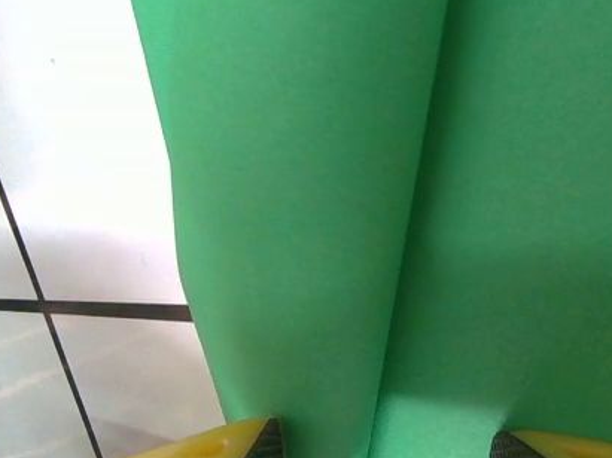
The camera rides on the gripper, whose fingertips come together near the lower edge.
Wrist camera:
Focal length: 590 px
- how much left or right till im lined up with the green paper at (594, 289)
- Right by 0.8 inches
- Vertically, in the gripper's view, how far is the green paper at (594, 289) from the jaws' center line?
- Up by 1.4 inches
